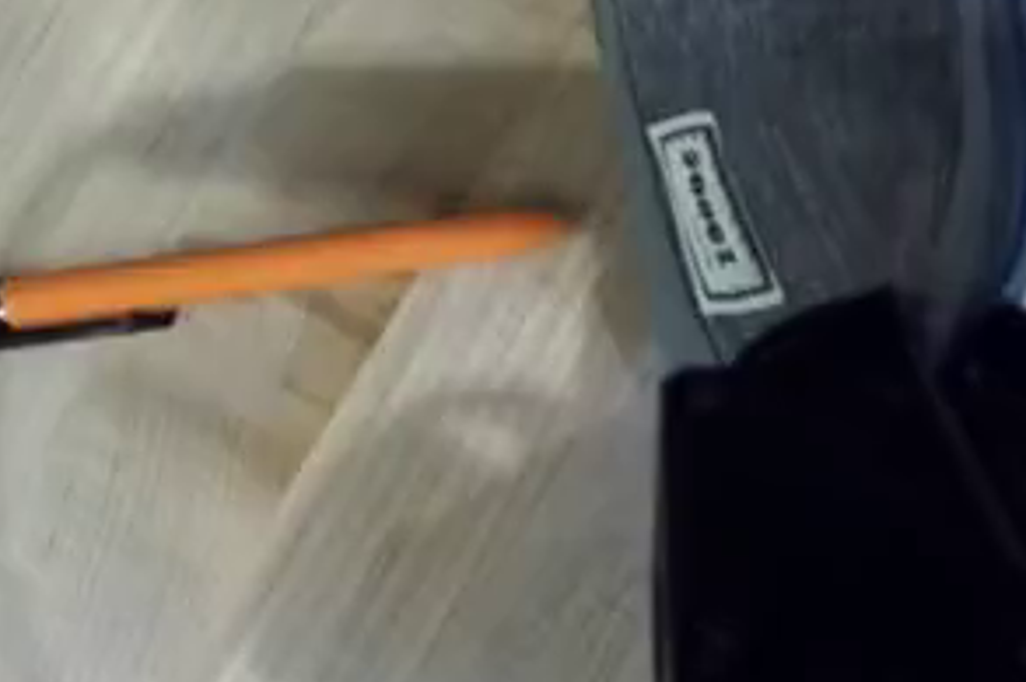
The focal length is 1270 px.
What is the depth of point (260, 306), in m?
0.27
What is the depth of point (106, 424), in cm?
26.3
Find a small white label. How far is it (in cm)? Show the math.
Location: (733, 281)
Endpoints: (680, 118), (745, 314)
Span in the image = √((745 − 680)² + (314 − 118)²) = 206 px
Physical span ≈ 3.3 cm
Distance = focal length × physical span ÷ span in the image = 1270 × 3.3 ÷ 206 = 20.3 cm
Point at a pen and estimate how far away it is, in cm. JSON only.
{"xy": [43, 309], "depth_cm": 25.4}
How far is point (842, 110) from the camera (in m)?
0.19
